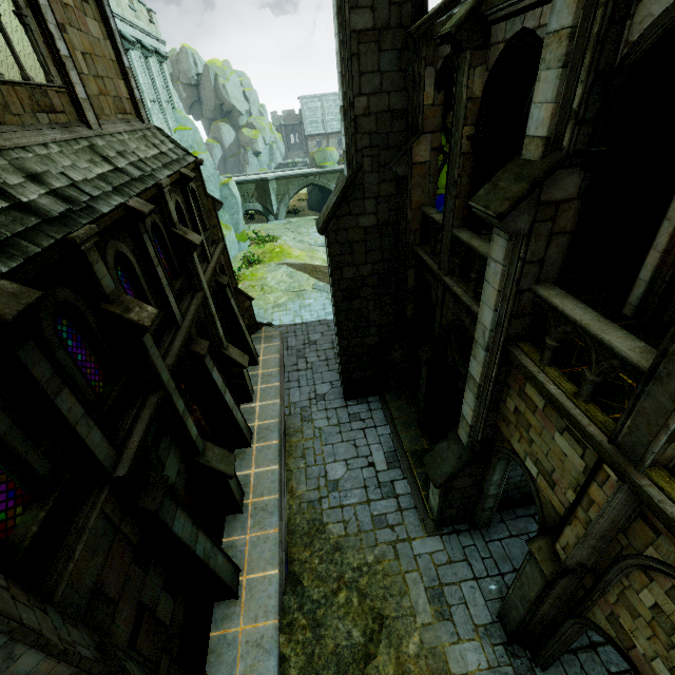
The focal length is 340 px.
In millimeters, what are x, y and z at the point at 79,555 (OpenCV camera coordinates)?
(-3755, 3171, 4914)

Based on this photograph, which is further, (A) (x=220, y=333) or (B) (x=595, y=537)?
(A) (x=220, y=333)

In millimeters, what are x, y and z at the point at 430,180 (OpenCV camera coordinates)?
(2796, -4691, 10109)

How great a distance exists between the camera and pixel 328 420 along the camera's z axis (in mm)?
14133

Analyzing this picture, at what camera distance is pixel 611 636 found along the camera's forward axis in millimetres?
5184

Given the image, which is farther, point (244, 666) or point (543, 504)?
point (244, 666)

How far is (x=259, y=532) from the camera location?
10328mm

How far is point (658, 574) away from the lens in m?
4.24

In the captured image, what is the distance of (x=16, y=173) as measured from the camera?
5.80m

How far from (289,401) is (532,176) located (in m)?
12.7

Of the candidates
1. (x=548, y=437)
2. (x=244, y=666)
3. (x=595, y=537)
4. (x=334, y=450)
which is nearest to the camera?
(x=595, y=537)

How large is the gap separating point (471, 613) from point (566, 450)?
594 cm

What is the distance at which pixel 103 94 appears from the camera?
33.4 feet

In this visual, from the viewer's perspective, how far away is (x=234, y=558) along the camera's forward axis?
9.78 meters

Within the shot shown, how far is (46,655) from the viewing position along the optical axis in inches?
145

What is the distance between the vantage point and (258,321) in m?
20.8

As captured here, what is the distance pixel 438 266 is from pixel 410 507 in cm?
761

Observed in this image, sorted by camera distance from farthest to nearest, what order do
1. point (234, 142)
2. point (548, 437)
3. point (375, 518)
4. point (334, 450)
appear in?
point (234, 142)
point (334, 450)
point (375, 518)
point (548, 437)

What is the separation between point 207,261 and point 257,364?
569cm

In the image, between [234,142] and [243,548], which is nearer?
[243,548]

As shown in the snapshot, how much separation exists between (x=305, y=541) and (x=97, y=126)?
13300mm

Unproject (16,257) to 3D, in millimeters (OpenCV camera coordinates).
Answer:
(-4405, -1092, 4629)

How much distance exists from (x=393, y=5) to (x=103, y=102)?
862cm
